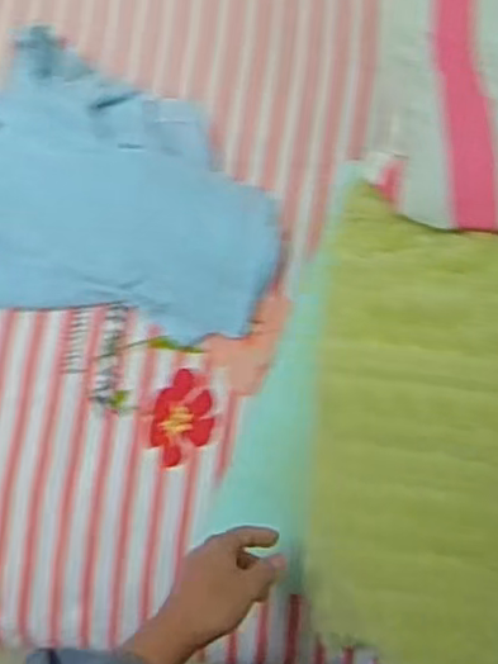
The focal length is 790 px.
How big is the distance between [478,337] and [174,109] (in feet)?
1.52

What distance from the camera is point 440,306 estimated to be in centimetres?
69.5

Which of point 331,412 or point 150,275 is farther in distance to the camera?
point 150,275

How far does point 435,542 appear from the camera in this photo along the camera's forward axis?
67.4cm

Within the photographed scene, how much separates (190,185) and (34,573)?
1.475 feet

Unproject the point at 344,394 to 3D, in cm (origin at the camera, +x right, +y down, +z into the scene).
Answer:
(9.0, 5.7, 72.9)

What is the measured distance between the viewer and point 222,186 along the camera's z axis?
2.945 ft

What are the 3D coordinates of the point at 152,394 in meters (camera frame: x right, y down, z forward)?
(-0.103, 0.067, 0.907)

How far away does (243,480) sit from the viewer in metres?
0.88

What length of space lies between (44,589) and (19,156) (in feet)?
1.54

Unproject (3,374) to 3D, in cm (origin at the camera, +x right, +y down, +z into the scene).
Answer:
(-26.4, 4.3, 91.4)

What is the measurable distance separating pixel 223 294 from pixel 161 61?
296 millimetres

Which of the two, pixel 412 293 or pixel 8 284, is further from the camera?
pixel 8 284

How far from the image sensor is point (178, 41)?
3.092ft

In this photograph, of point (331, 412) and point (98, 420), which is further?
point (98, 420)

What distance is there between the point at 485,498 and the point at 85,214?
0.52m

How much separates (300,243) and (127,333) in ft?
0.72

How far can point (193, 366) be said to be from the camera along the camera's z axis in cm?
90.3

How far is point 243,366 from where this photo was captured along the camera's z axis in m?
0.89

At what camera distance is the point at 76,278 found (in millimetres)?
906

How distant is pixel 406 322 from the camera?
708 millimetres
